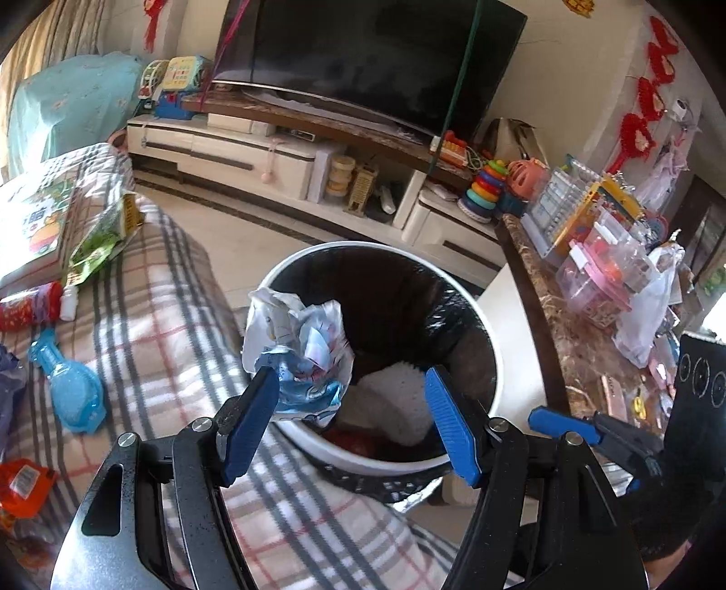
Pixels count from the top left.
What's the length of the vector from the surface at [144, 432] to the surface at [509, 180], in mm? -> Around 1117 mm, point to point.
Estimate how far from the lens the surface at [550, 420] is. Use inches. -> The surface at [550, 420] sits about 5.5 in away.
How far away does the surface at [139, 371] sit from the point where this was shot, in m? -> I'd estimate 0.146 m.
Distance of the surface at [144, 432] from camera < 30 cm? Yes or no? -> Yes
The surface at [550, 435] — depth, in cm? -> 13.8 cm or so.
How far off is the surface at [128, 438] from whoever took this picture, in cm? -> Estimated at 5.9 cm.
